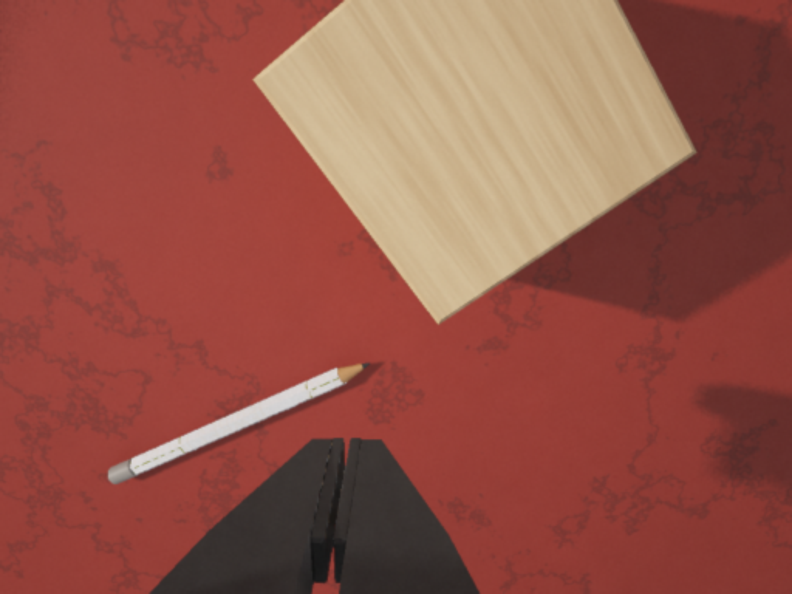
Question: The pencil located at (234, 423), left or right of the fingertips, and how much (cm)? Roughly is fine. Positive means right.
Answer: -5

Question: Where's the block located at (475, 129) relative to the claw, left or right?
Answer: right

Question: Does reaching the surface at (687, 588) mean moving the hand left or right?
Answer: right

